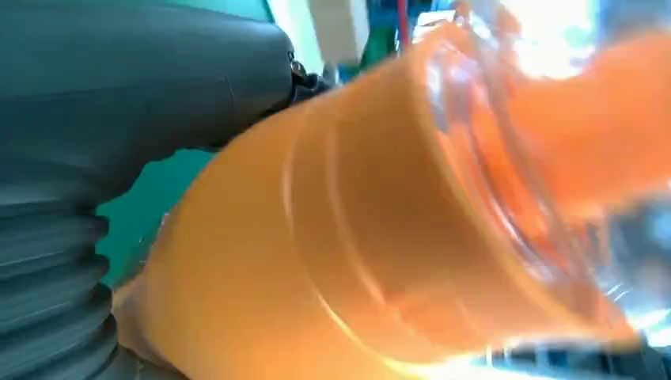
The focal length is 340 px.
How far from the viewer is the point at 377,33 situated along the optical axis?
8.867ft
